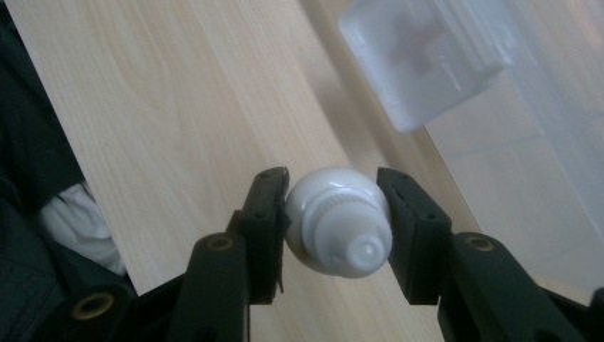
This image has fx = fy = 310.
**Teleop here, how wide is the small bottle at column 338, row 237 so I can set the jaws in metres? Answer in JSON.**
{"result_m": 0.025}

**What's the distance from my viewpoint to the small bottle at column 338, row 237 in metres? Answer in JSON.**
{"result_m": 0.073}

